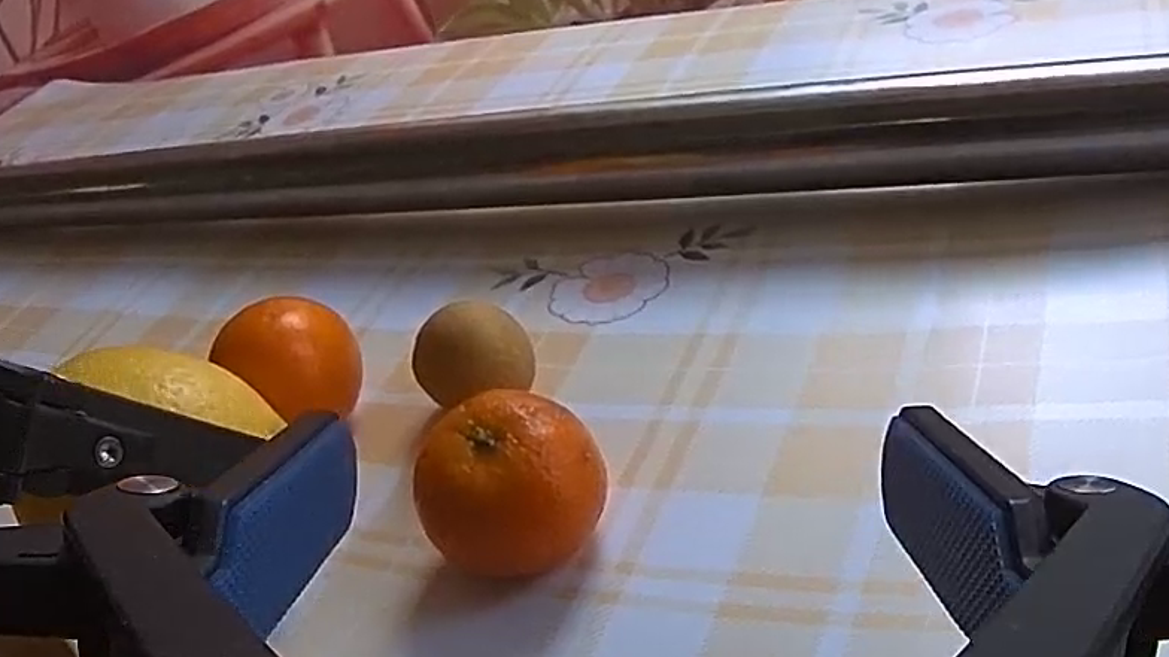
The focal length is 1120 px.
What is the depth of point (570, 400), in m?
0.242
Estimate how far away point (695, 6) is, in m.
1.131
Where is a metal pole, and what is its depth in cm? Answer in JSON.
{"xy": [227, 178], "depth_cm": 36.2}
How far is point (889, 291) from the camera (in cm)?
24.3
